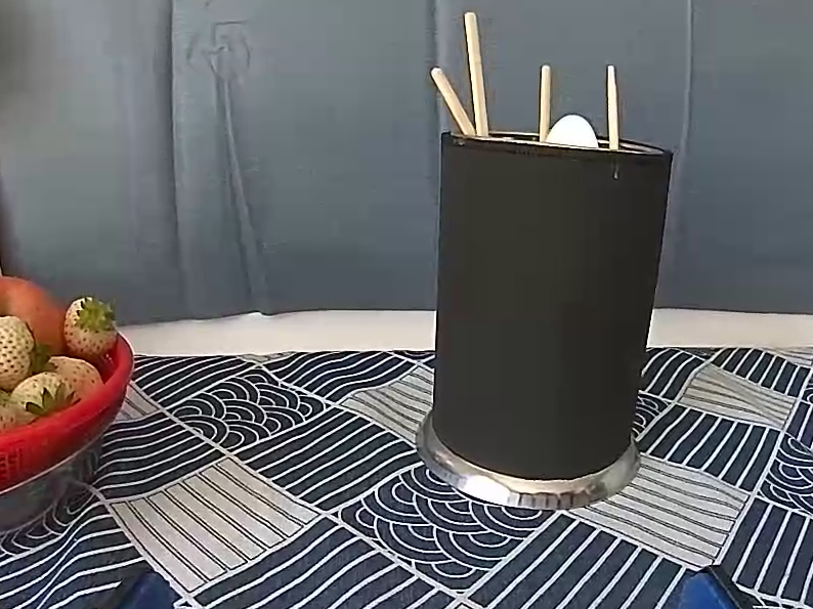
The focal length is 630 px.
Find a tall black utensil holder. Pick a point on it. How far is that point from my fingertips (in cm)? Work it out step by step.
Where the fingertips would meet: at (421, 559), depth ≈ 13.1 cm
Tall black utensil holder: at (547, 234), depth ≈ 24.0 cm
Ahead = object depth − fingertip depth = 24.0 − 13.1 = 10.9 cm
Right of the fingertips ≈ 4.9 cm
Down from the fingertips ≈ -9.8 cm
Straight-line distance = √(ahead² + right² + down²) = √(10.9² + 4.9² + (-9.8)²) = 15.5 cm
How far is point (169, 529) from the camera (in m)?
0.263
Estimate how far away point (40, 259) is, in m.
0.456
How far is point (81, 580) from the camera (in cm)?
22.4
